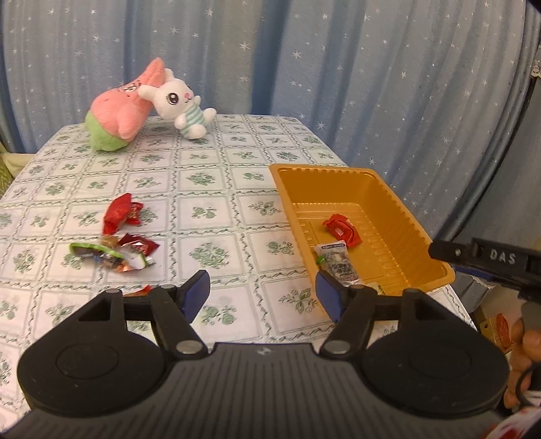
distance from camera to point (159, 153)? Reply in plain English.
Looking through the camera, point (159, 153) is about 509 millimetres away.
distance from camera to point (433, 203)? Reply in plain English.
Looking through the camera, point (433, 203) is about 1075 millimetres away.
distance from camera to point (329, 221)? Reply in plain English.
Looking through the camera, point (329, 221) is about 390 millimetres away.
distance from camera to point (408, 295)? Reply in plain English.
Looking through the camera, point (408, 295) is about 84 millimetres away.
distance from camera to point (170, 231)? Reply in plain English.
Looking through the camera, point (170, 231) is about 353 millimetres away.
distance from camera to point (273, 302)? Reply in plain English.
Looking through the camera, point (273, 302) is about 289 millimetres away.
